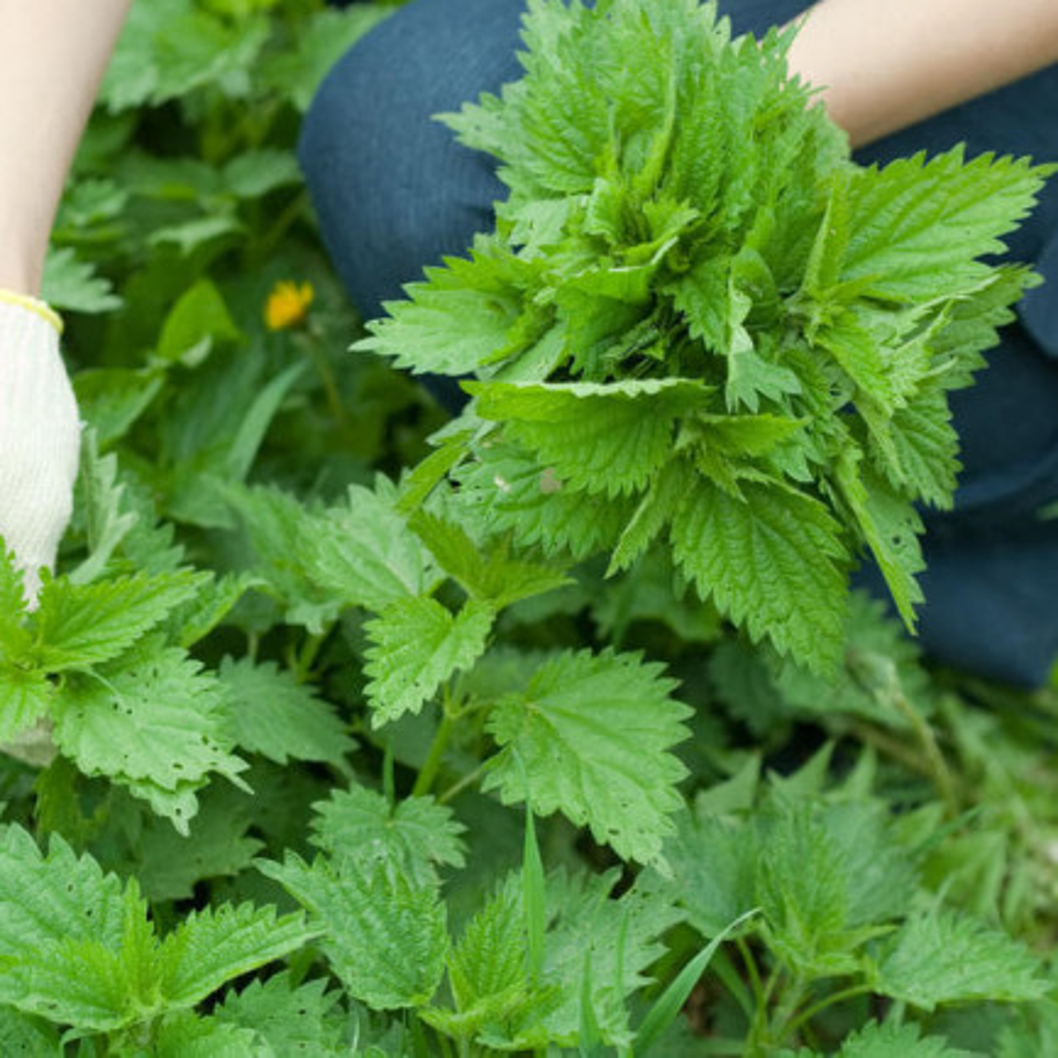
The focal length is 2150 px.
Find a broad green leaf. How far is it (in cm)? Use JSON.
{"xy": [594, 426], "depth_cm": 81.5}
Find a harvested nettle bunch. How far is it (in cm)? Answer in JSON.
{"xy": [709, 313], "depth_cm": 81.7}
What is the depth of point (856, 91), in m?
0.95
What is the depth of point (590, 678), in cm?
90.8
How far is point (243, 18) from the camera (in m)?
1.26
